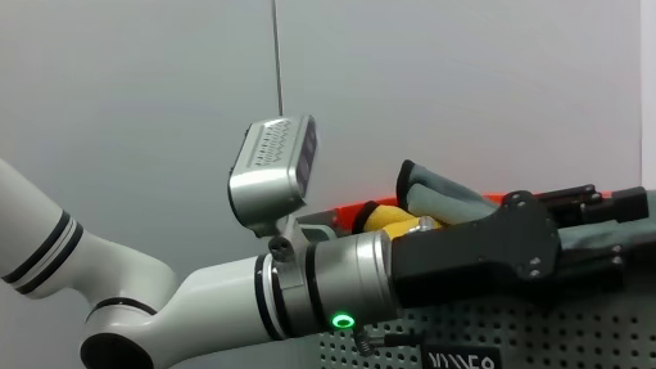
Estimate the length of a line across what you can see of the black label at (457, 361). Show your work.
Real size ≈ 5.4 cm
Edges: (423, 359), (501, 364)
Size in pixels = √((501 − 423)² + (364 − 359)²) = 78 px
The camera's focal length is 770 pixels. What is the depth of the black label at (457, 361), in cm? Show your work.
Distance from the camera = focal length × real size ÷ size in pixels = 770 × 5.4 ÷ 78 = 53.3 cm
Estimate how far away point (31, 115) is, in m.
0.726
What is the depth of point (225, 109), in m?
0.744
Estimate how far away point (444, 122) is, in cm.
78.5
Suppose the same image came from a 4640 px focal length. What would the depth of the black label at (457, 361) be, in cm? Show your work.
Distance from the camera = focal length × real size ÷ size in pixels = 4640 × 5.4 ÷ 78 = 321.2 cm
